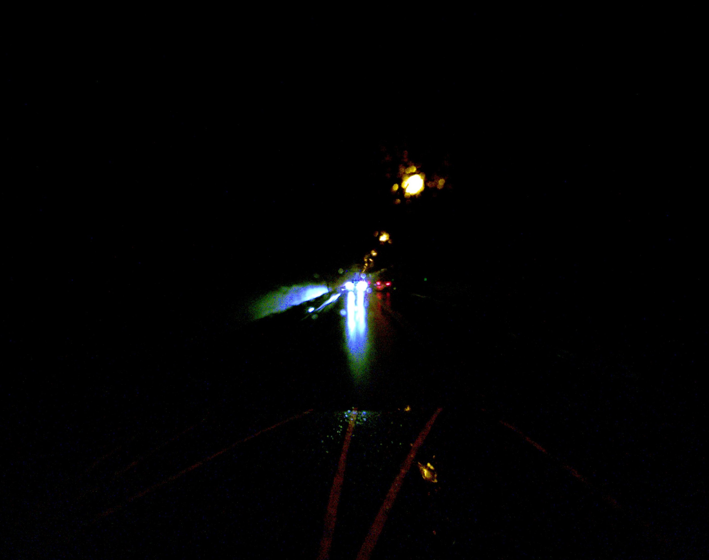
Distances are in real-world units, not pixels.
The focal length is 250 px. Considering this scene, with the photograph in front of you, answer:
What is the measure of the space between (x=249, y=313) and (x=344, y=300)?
12.7 m

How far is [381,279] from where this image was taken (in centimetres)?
3218

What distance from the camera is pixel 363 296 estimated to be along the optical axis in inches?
932

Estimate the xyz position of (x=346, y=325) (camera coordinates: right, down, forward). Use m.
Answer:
(-0.35, 1.58, 9.25)

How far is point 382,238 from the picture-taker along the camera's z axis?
1958cm

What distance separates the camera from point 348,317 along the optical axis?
36.5 feet

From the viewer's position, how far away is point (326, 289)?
27.0 metres

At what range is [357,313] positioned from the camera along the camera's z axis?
12142 millimetres

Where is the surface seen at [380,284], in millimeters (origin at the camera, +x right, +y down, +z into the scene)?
(3138, 199, 31997)

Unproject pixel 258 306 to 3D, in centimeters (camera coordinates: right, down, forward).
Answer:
(-342, 85, 872)

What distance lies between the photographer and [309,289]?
17.8 meters

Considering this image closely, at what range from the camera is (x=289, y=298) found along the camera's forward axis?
42.3 ft

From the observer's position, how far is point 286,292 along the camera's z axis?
1237 centimetres

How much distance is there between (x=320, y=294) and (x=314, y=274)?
2.32 metres
